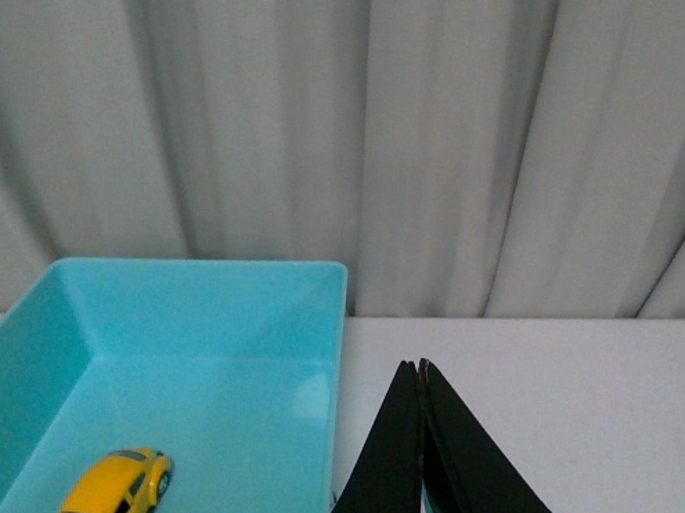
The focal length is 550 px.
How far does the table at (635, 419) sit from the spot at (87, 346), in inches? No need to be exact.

roughly 19 in

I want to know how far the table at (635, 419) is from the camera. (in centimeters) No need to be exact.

Roughly 45 cm from the viewpoint.

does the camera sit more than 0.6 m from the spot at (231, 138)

No.

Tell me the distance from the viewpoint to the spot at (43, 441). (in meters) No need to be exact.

The spot at (43, 441) sits about 0.43 m away.

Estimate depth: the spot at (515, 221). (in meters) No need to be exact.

That's 0.47 m.

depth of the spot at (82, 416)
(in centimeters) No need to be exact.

45 cm.

